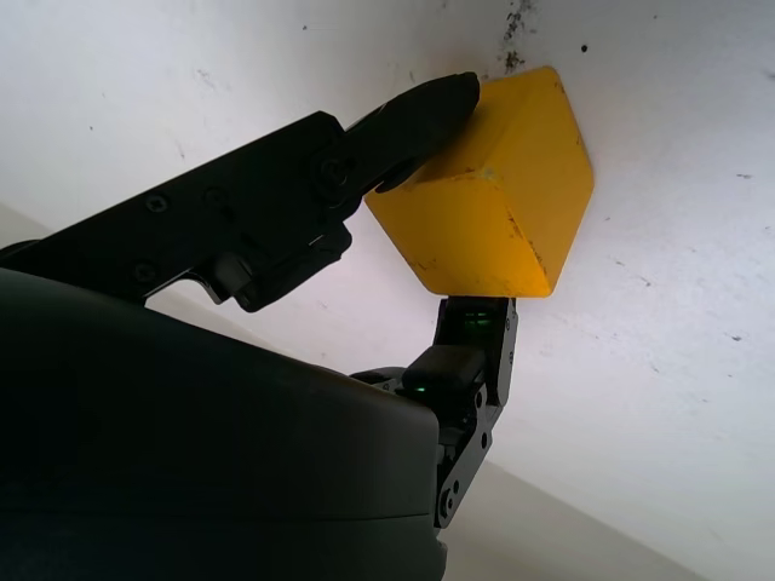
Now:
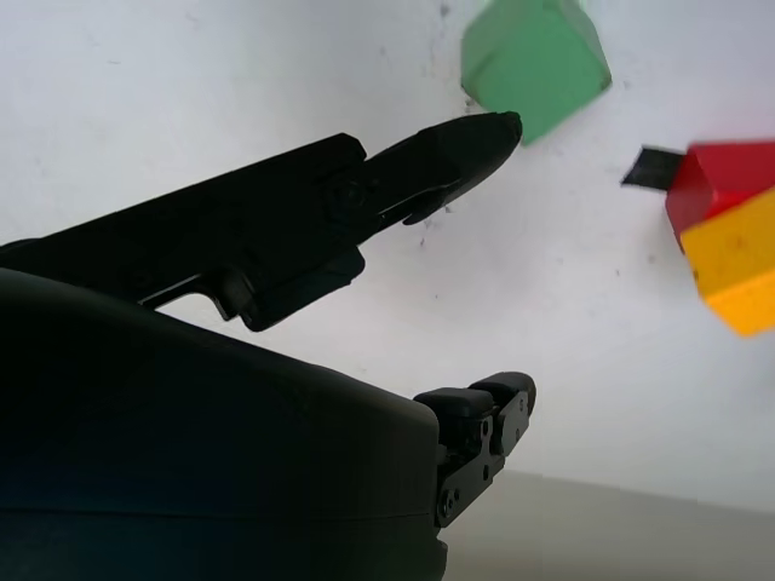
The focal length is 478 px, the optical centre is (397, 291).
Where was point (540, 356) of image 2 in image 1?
[559, 384]
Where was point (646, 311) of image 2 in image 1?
[751, 402]
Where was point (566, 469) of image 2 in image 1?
[544, 482]
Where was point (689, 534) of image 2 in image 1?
out of view
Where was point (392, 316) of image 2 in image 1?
[369, 265]
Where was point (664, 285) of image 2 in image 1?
out of view
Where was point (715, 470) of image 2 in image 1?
[721, 556]
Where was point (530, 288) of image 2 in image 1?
[581, 306]
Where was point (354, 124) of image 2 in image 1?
out of view
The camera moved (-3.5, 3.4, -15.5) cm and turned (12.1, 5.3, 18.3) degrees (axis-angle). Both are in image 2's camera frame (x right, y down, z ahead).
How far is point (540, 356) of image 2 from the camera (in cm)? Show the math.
Match in image 1: (559, 384)
Lens distortion: small
With the camera's turn undone = (559, 384) rotated by (-12.1, -5.3, -18.3) degrees = (556, 437)
Parallax in y = 437 - 356 = 81 px
Pixels from centre = 437 - 291 = 146 px
Depth = (focal length × move down - pixels from centre × move ahead) / parallax = (478 × 3.4 - 146 × (-15.5)) / 81 = (1625.2 - (-2263)) / 81 = 3888.2 / 81 = 48.0 cm
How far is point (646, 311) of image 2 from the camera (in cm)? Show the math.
Match in image 1: (751, 402)
Lens distortion: small
With the camera's turn undone = (751, 402) rotated by (-12.1, -5.3, -18.3) degrees = (733, 390)
Parallax in x = 733 - 646 = 87 px
Pixels from centre = 733 - 397 = 336 px
Depth = (focal length × move right - pixels from centre × move ahead) / parallax = (478 × (-3.5) - 336 × (-15.5)) / 87 = (-1673 - (-5208)) / 87 = 3535 / 87 = 40.6 cm
